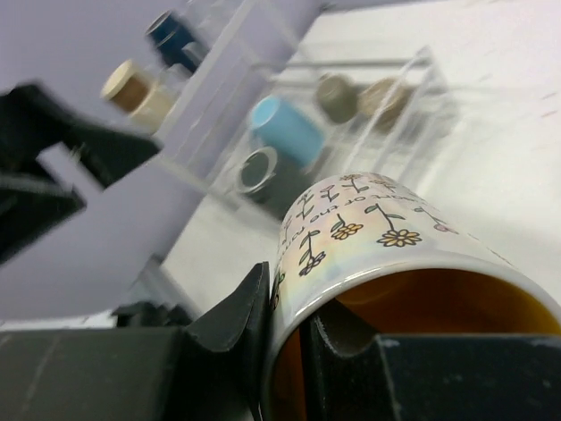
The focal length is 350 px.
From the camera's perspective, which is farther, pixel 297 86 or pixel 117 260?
pixel 117 260

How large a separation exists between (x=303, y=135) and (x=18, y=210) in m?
0.393

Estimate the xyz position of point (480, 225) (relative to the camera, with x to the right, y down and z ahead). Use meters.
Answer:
(0.235, 0.018, 0.406)

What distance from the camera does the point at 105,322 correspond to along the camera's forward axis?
0.514m

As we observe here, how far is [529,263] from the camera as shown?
35.9 cm

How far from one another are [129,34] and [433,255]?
735 millimetres

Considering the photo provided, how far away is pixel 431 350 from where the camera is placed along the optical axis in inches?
1.27

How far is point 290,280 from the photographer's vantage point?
0.353 ft

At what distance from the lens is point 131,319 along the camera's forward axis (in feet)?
1.715

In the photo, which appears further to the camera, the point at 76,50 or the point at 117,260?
the point at 117,260

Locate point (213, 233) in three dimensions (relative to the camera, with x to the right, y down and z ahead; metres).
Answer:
(-0.138, 0.048, 0.732)

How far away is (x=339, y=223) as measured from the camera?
4.75 inches

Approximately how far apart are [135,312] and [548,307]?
0.540 metres

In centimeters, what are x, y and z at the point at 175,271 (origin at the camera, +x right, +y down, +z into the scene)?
(-22.8, 13.2, 76.6)

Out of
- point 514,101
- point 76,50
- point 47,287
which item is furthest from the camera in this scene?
point 47,287

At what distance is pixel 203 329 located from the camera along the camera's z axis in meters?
0.078

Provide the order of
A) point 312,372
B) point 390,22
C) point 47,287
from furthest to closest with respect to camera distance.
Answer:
point 47,287 > point 390,22 > point 312,372

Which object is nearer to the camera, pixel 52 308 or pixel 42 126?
pixel 42 126

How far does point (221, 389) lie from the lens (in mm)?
51

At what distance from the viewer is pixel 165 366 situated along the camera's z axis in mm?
32

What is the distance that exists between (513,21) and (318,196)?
0.532 metres

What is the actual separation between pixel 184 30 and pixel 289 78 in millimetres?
242

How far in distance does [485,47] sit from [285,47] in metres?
0.488
